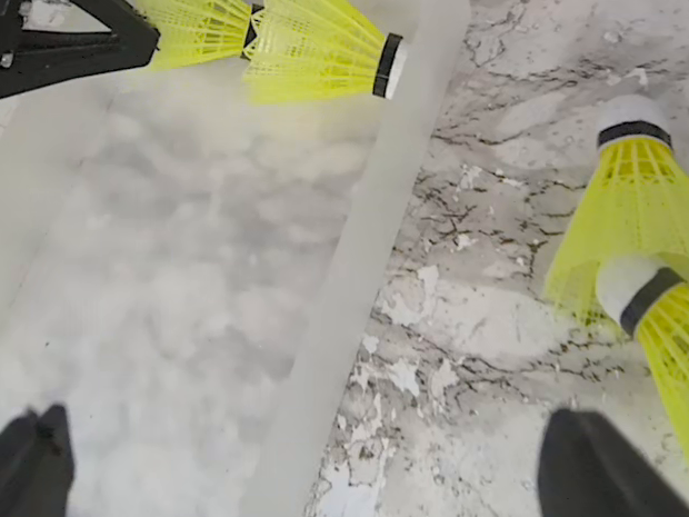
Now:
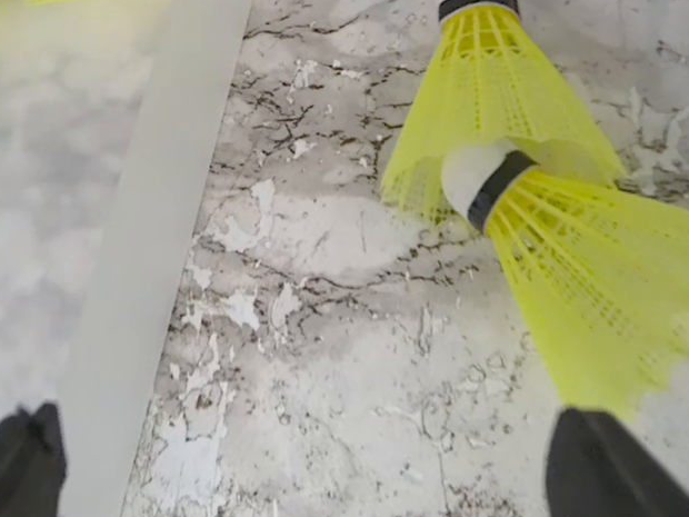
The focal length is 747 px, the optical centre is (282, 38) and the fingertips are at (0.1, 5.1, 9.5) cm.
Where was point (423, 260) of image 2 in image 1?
[572, 356]
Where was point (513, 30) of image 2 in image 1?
[668, 162]
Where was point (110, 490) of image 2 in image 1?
out of view
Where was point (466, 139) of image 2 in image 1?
[623, 252]
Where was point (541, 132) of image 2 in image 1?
out of view
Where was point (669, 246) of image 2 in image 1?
out of view
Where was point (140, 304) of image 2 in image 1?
[326, 361]
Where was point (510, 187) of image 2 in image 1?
[661, 299]
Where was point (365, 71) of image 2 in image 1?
[525, 182]
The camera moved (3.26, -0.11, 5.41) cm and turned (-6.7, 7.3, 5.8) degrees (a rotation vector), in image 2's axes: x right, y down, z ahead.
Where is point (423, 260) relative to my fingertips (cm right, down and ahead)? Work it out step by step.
In image 1: (572, 356)
Lens distortion: small
With the camera's turn undone = (572, 356) rotated by (6.7, -7.3, -5.8) degrees = (482, 223)
Parallax in x = 482 - 423 = 59 px
Pixels from centre = 482 - 282 = 200 px
Depth = (focal length * move right - pixels from centre * move ahead) / parallax = (747 * 3.26 - 200 * 5.41) / 59 = (2435.22 - 1082) / 59 = 1353.22 / 59 = 22.9 cm
Right of the camera: about 4.4 cm
Down from the camera: about 6.3 cm
From the fingertips = (right, down, depth) - fingertips = (4.4, 6.3, 22.9) - (0.1, 5.1, 9.5) = (4.3, 1.2, 13.4) cm
Would the fingertips close on that exact spot? no
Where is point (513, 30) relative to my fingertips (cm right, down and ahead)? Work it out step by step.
In image 1: (668, 162)
Lens distortion: small
With the camera's turn undone = (668, 162) rotated by (6.7, -7.3, -5.8) degrees = (557, 37)
Parallax in x = 557 - 513 = 44 px
Pixels from centre = 557 - 282 = 275 px
Depth = (focal length * move right - pixels from centre * move ahead) / parallax = (747 * 3.26 - 275 * 5.41) / 44 = (2435.22 - 1487.75) / 44 = 947.47 / 44 = 21.5 cm
Right of the camera = (x - centre x) * depth / focal length = (513 - 282) * 21.5 / 747 = 6.6 cm
Down from the camera = (y - centre y) * depth / focal length = (30 - 38) * 21.5 / 747 = -0.2 cm
From the fingertips = (right, down, depth) - fingertips = (6.6, -0.2, 21.5) - (0.1, 5.1, 9.5) = (6.5, -5.3, 12.0) cm
Would the fingertips close on that exact spot? no
